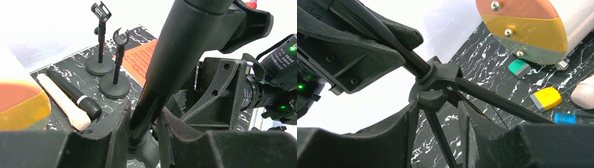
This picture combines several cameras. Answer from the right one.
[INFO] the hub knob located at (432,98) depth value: 139 mm
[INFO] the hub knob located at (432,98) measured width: 27 mm
